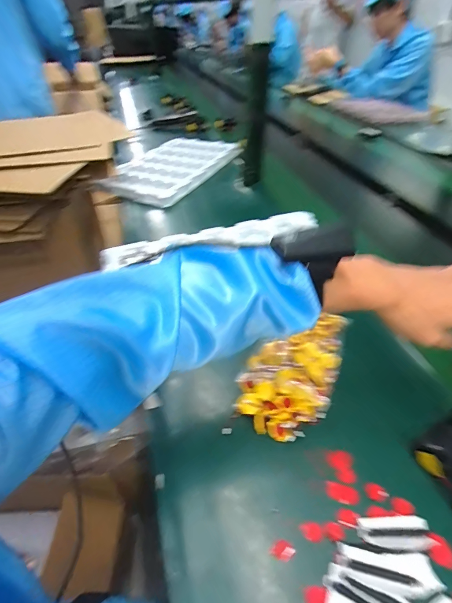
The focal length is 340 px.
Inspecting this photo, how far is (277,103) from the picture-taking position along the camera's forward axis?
171.7 centimetres

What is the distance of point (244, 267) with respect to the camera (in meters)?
0.292

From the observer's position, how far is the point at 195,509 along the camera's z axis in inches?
13.66

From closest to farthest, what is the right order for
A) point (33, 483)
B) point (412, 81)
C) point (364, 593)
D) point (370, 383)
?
point (364, 593), point (370, 383), point (33, 483), point (412, 81)

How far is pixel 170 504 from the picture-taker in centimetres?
34.6

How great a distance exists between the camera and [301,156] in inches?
46.42

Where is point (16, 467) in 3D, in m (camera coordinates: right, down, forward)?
(-0.133, 0.105, 0.217)

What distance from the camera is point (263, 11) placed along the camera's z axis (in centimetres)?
67.4

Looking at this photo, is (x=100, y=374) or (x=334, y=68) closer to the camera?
(x=100, y=374)

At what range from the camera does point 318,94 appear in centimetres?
169.5

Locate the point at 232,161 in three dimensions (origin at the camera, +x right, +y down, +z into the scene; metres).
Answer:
(0.019, -0.412, 1.008)

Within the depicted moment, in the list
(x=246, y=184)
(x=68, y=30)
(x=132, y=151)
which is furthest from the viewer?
(x=68, y=30)

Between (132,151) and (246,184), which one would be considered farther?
(132,151)

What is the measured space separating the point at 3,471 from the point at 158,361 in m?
0.117

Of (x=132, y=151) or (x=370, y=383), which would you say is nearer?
(x=370, y=383)

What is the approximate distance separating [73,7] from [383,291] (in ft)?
8.279

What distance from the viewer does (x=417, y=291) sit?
0.334 m

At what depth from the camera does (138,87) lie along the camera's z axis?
198.0 centimetres

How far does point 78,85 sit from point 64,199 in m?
1.604

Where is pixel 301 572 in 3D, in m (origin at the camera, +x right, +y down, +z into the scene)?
(0.065, 0.234, 0.294)

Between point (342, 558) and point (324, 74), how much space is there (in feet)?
6.299

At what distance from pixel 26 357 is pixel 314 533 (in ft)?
0.955

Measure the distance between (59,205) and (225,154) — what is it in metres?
0.556
